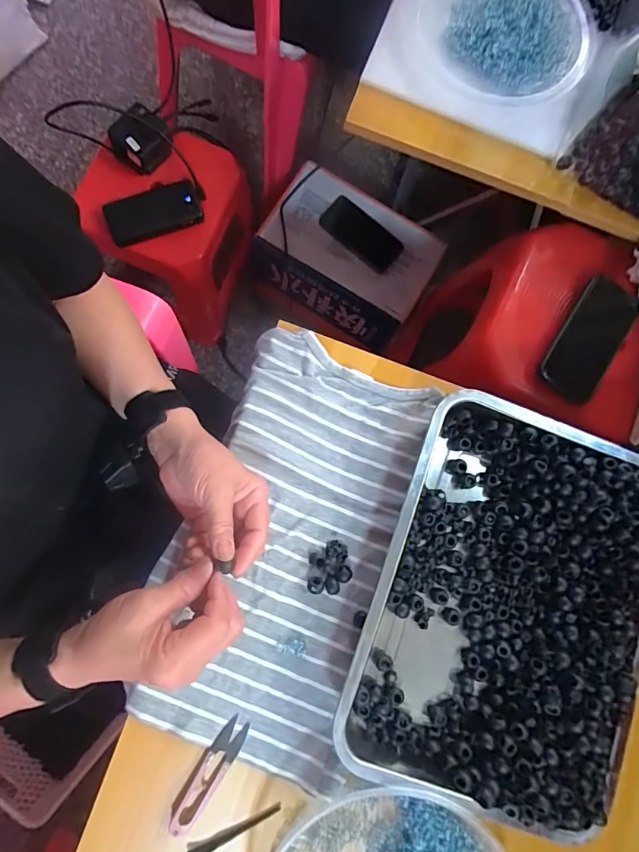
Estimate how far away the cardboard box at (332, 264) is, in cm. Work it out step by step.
Edge pixels: (272, 210), (415, 304)
Real size ≈ 34.7 cm
Apparent size = √((415 - 272)² + (304 - 210)²) = 171 px
Focal length ≈ 430 px
Distance from the camera = focal length × real size / apparent size = 430 × 34.7 / 171 = 87.3 cm
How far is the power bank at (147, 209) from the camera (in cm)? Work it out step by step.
Edge pixels: (107, 227), (200, 197)
Real size ≈ 16.6 cm
Apparent size = √((200 - 107)² + (227 - 197)²) = 98 px
Distance from the camera = focal length × real size / apparent size = 430 × 16.6 / 98 = 72.8 cm
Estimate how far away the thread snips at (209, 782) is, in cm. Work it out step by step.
Edge pixels: (247, 722), (174, 835)
Real size ≈ 11.9 cm
Apparent size = √((247 - 174)² + (835 - 722)²) = 135 px
Distance from the camera = focal length × real size / apparent size = 430 × 11.9 / 135 = 37.9 cm
